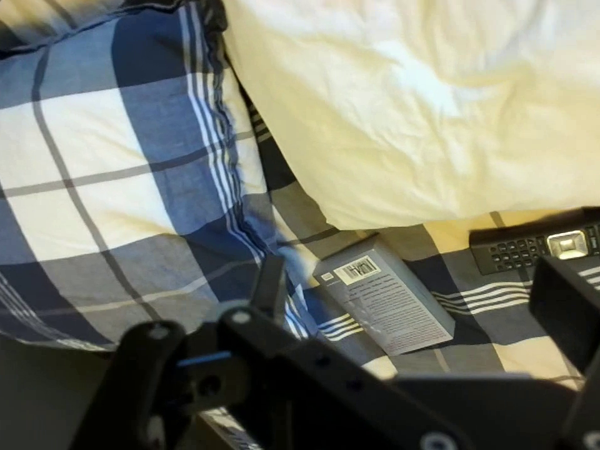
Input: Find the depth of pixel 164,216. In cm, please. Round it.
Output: 47
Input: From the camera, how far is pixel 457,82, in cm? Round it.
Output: 34
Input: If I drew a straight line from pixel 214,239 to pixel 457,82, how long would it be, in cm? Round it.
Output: 29
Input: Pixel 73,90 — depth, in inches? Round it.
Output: 16
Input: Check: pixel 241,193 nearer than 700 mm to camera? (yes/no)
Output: yes
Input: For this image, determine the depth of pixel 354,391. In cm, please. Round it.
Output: 8
